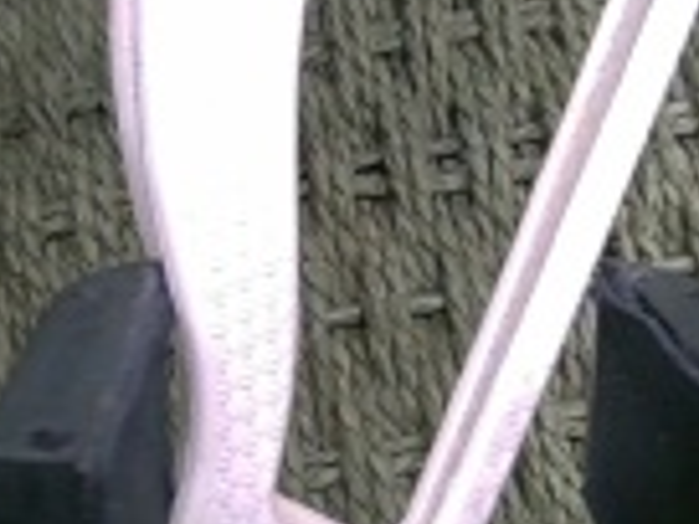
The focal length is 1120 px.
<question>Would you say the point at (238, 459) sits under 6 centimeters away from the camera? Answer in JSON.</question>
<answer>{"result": false}</answer>
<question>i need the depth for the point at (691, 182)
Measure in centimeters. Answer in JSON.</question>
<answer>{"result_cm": 18.8}</answer>
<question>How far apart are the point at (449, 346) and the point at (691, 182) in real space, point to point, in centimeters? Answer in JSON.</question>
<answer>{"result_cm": 4.9}</answer>
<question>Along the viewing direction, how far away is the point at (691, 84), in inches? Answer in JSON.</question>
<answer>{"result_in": 7.6}</answer>
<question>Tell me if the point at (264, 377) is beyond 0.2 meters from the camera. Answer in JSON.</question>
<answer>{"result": false}</answer>
